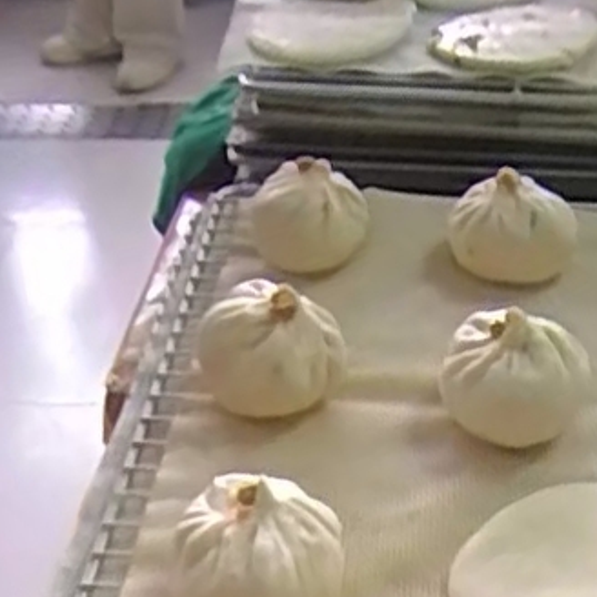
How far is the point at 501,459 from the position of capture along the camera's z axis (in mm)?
425

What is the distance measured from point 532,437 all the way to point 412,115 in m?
0.246

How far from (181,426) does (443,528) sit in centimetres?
11.5

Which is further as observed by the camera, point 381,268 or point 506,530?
point 381,268

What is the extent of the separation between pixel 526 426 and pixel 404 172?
0.240 m

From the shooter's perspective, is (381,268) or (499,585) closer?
(499,585)

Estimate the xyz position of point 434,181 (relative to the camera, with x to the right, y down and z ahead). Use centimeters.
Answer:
(7.9, -6.8, 63.2)

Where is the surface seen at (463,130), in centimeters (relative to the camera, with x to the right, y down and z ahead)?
(9.3, -9.6, 61.8)

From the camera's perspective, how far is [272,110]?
24.70 inches

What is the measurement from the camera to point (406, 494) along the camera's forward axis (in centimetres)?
41.4

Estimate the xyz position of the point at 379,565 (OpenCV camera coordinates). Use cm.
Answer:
(2.9, 9.4, 38.7)

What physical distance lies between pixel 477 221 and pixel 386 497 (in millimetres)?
160

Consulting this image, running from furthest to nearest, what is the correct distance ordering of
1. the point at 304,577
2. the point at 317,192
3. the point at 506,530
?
the point at 317,192 → the point at 506,530 → the point at 304,577

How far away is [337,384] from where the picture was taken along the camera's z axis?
456 mm

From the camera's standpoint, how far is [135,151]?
279.3 centimetres

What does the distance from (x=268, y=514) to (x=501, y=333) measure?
0.130 m

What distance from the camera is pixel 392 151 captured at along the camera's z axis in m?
0.624

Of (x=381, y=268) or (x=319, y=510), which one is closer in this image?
(x=319, y=510)

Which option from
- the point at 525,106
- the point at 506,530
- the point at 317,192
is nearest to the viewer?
the point at 506,530

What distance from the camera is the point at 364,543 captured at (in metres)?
0.396

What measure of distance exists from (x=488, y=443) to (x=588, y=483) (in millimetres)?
41

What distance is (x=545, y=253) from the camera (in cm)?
51.5

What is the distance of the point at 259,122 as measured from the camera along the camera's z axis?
63.7 cm
